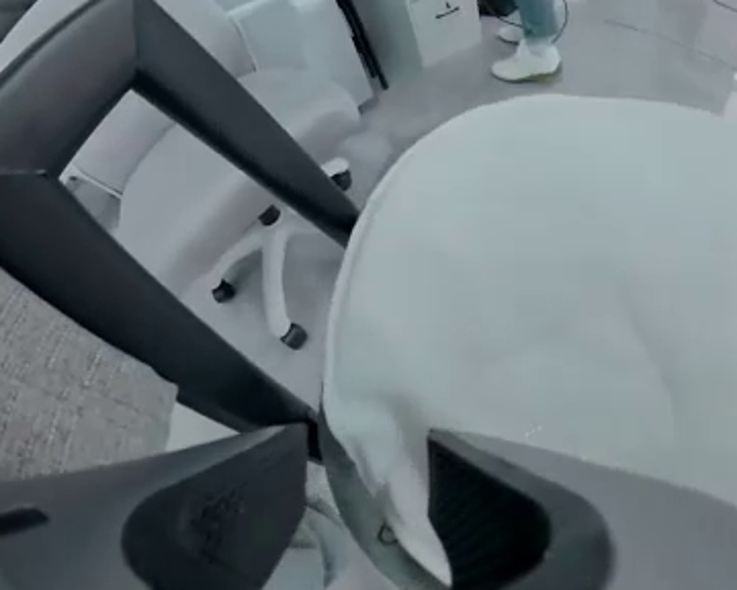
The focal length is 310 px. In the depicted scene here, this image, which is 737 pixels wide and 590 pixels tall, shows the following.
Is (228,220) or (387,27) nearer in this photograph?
(228,220)

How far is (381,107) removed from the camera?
1004mm

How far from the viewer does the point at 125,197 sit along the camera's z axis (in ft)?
1.869

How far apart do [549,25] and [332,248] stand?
0.936 metres

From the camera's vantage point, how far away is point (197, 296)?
99.2 cm

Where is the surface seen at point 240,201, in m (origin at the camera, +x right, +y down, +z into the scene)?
(-0.200, -0.145, 0.448)

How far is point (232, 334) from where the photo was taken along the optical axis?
2.876 ft

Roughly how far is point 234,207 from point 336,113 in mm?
222

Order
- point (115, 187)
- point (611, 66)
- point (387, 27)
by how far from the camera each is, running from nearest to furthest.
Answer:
point (115, 187) → point (611, 66) → point (387, 27)

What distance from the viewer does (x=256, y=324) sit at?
2.826 feet

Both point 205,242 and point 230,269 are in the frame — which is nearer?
point 205,242

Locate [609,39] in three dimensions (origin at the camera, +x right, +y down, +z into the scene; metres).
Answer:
(0.939, -0.979, 0.795)

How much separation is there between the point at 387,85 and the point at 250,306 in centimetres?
97.6

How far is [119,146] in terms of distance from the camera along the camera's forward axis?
0.566 m

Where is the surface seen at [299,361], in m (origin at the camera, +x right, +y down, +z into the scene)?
(-0.174, 0.170, 0.767)

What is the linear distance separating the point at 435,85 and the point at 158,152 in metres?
0.927

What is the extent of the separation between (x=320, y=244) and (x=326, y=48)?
61.7 centimetres

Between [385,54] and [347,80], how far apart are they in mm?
454

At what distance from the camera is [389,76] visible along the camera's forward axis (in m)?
1.086

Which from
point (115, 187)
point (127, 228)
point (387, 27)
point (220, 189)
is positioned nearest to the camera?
point (220, 189)

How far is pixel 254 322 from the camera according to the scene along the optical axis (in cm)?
86.6

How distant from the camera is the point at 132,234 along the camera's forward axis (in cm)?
48.8

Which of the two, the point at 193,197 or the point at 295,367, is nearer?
the point at 193,197
